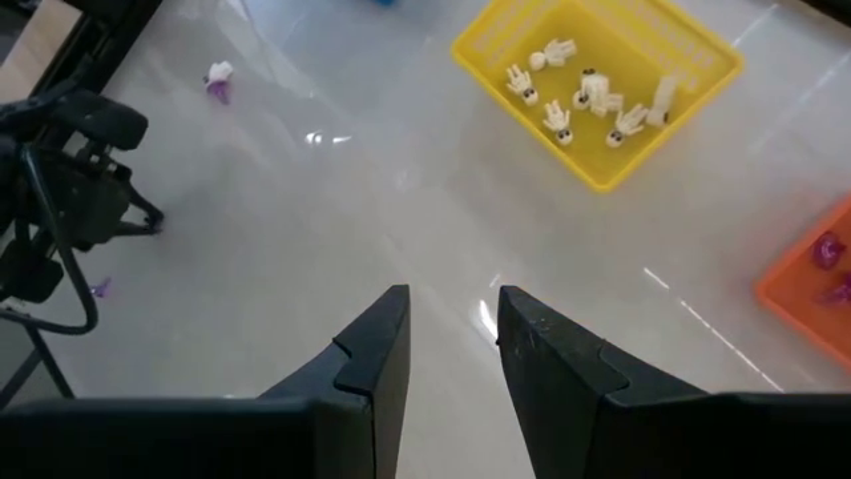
Increasing the gripper's distance from the yellow basket at pixel <642, 41> requires a lateral move to the left.
Sideways direction for the white skeleton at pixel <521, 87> to reach alignment with the gripper, in image terms: left.
